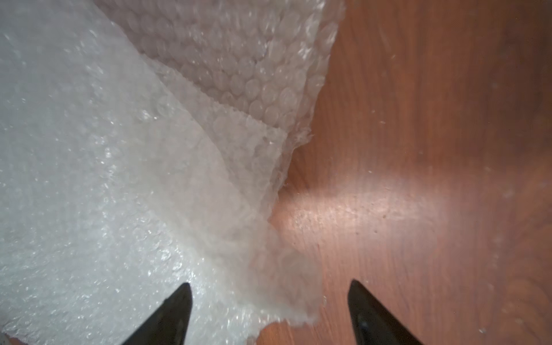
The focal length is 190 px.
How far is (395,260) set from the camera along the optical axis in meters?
0.142

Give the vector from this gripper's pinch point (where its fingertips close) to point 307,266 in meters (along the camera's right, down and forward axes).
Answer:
(0.027, 0.018, 0.059)

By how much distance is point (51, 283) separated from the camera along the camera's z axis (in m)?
0.159

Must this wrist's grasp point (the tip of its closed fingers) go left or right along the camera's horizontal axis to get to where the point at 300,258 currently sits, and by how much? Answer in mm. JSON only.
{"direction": "right", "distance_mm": 22}

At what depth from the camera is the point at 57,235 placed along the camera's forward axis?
0.148 m

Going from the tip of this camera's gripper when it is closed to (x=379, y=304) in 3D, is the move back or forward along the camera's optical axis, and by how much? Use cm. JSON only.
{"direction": "back", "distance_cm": 1.8}

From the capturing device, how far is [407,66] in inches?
4.13

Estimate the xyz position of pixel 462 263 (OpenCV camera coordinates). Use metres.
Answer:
(0.134, 0.058, 0.136)

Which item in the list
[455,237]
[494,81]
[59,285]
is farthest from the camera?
[59,285]

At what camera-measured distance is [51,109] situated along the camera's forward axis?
11.5 cm

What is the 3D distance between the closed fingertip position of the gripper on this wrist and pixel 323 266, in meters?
0.071

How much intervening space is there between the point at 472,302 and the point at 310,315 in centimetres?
12.3

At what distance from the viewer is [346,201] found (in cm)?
13.3

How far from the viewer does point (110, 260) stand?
0.157 m

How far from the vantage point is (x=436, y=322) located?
155 millimetres

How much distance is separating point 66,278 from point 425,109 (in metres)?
0.287

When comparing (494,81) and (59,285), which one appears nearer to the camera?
(494,81)

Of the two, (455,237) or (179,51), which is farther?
(455,237)

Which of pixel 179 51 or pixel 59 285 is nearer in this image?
pixel 179 51

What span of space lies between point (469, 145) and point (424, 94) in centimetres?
4.0

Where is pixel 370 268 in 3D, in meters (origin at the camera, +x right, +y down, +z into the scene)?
(0.075, 0.066, 0.147)

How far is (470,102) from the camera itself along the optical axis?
4.19 inches

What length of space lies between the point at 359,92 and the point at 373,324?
0.105 metres

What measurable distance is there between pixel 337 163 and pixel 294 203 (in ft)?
0.130

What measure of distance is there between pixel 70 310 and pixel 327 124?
25.2cm

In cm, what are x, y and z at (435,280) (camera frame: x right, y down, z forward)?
(12.1, 7.3, 14.3)

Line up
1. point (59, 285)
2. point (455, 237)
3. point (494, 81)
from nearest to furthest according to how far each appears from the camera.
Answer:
point (494, 81)
point (455, 237)
point (59, 285)
